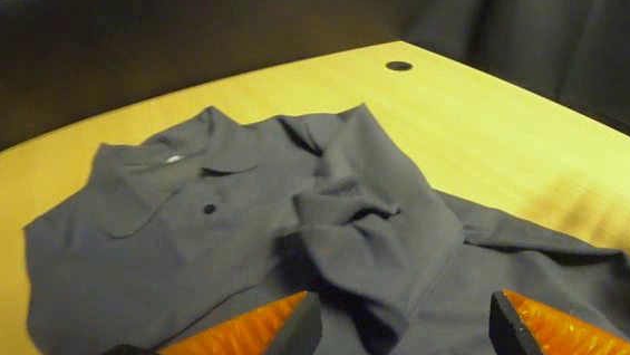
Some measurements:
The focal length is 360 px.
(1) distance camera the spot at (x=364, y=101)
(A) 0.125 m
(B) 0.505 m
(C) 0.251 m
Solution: B
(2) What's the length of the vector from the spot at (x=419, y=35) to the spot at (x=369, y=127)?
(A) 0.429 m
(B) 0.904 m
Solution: A
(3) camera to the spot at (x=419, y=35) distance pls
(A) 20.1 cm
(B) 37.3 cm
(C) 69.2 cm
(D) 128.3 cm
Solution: C
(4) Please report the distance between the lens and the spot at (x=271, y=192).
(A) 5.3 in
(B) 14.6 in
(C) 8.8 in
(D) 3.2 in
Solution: B
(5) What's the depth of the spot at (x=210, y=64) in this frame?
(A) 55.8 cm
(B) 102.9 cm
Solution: A
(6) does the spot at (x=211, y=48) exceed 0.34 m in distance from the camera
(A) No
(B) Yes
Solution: B
